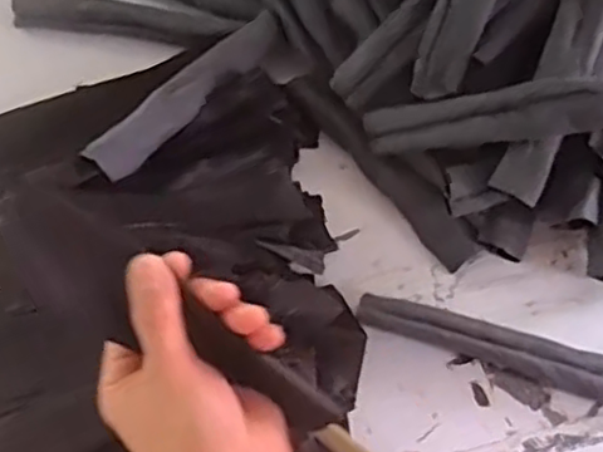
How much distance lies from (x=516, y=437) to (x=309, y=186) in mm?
230

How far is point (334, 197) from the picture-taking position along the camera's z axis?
0.601 meters

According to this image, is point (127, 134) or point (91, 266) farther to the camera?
point (127, 134)

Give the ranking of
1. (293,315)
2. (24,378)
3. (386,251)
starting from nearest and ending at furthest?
(24,378)
(293,315)
(386,251)

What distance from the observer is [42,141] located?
23.54 inches

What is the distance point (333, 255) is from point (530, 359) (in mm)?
155

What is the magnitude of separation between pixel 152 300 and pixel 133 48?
32.0 centimetres

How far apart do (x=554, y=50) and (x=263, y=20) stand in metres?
0.211

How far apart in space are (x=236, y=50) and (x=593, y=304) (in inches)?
12.31

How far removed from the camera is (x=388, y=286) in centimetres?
57.4

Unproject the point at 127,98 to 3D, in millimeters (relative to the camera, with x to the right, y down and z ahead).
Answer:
(-131, -96, 612)

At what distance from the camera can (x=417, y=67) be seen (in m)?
0.564

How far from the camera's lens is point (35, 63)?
646 millimetres

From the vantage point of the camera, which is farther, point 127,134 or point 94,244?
point 127,134

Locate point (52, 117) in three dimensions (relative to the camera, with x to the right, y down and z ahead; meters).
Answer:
(-0.188, -0.082, 0.615)

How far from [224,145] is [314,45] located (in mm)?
107

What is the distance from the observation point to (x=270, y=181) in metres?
0.579

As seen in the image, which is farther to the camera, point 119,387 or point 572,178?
point 572,178

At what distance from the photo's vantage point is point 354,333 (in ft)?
1.746

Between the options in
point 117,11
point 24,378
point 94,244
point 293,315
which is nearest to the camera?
point 94,244

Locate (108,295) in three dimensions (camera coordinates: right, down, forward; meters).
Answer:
(-0.092, 0.033, 0.384)

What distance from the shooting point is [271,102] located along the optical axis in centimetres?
59.5

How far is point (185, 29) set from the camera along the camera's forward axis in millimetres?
636
